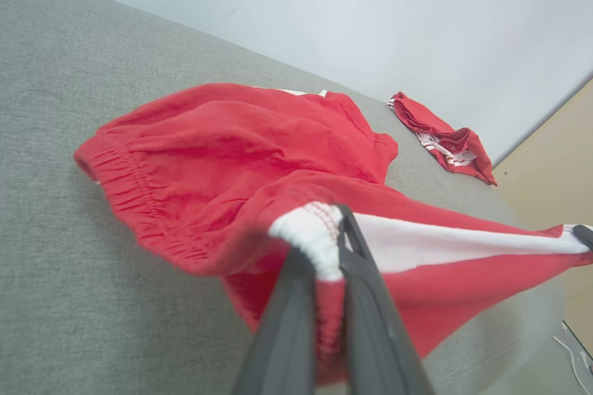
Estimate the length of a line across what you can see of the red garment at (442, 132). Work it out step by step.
Actual size ~ 23.7 cm
Edge pixels: (411, 99), (491, 184)
Apparent size = sqrt((491 - 411)**2 + (184 - 99)**2) = 117 px
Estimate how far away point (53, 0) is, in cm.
26.5
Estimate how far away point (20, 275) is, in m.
0.128
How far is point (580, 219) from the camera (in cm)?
99.6
